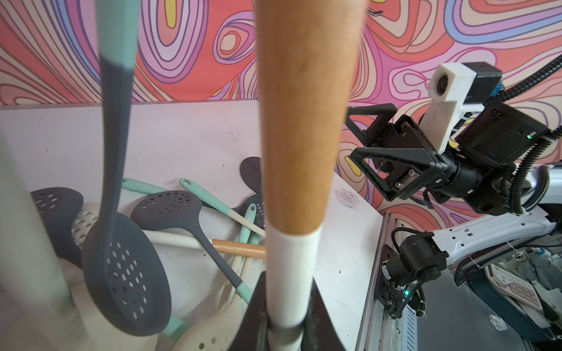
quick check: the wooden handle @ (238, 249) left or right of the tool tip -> Left
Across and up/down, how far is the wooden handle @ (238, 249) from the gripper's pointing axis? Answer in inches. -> Left: 3 in, then down: 7 in
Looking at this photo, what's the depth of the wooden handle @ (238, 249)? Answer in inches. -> Roughly 13 in
